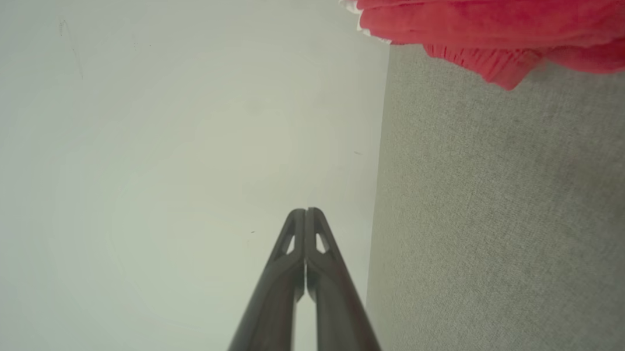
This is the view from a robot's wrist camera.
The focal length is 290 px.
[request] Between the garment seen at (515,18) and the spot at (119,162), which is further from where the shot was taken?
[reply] The spot at (119,162)
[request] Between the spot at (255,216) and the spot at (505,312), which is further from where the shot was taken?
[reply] The spot at (255,216)
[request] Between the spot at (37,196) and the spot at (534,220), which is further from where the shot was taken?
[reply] The spot at (37,196)
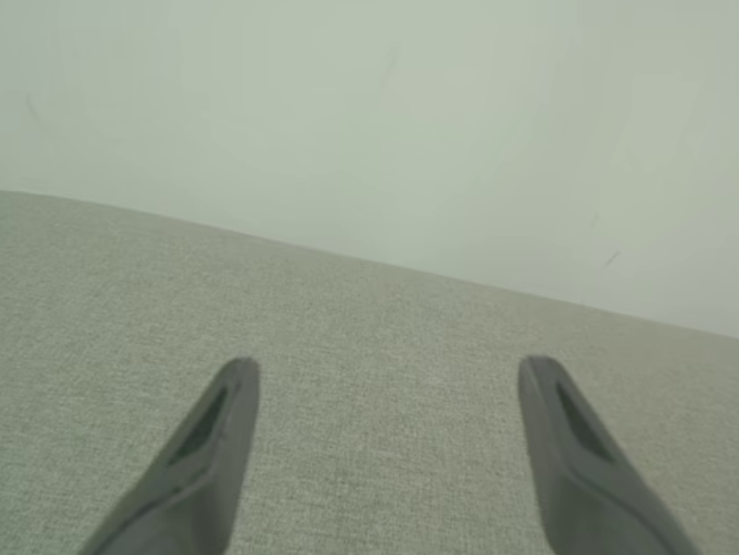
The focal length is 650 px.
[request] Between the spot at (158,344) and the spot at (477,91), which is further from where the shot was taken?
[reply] The spot at (477,91)
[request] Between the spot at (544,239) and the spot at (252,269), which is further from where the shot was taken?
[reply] The spot at (544,239)
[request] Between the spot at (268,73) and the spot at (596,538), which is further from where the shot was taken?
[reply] The spot at (268,73)
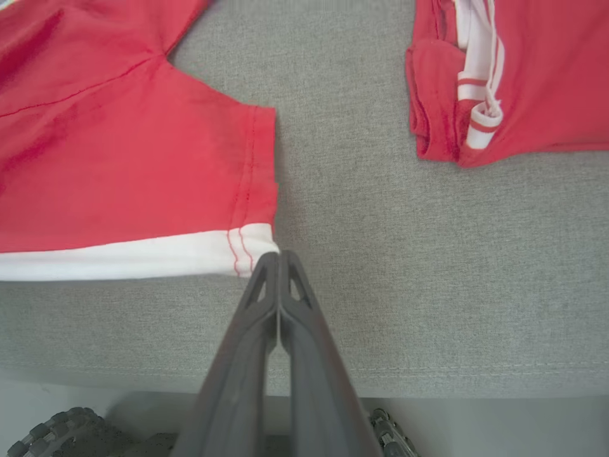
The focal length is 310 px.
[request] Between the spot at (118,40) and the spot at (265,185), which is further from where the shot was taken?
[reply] The spot at (118,40)
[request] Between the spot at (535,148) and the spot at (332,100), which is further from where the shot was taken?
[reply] The spot at (332,100)
